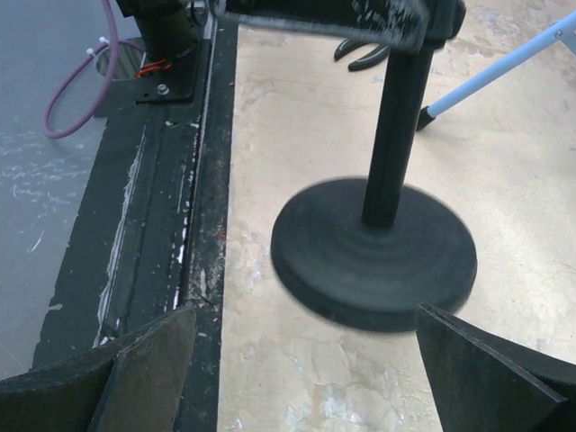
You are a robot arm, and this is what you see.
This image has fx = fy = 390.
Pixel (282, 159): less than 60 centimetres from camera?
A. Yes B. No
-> A
